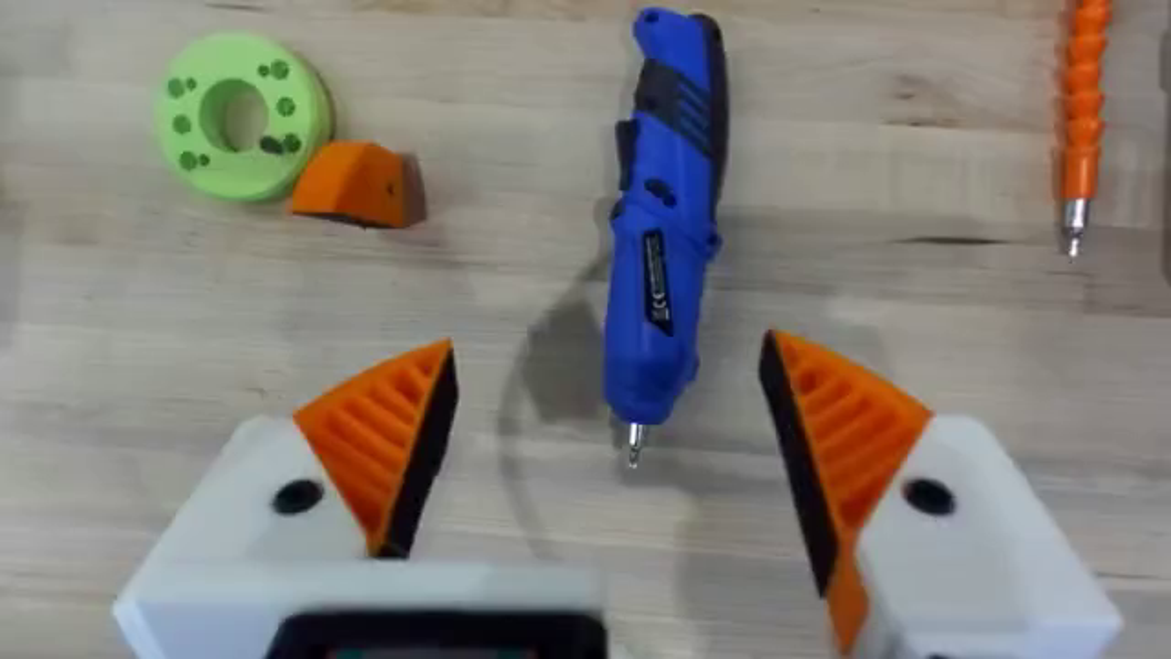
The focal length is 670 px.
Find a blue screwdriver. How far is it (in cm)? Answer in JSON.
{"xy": [663, 218], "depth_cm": 32.1}
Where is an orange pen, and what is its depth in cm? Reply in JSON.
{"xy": [1084, 110], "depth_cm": 33.6}
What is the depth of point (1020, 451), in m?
0.358
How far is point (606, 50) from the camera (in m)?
0.359
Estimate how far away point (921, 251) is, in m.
0.356
